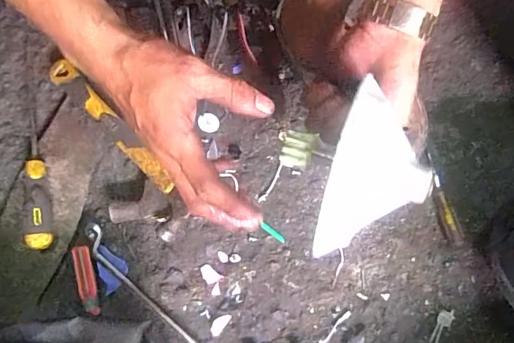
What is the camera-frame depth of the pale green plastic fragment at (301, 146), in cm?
32.1
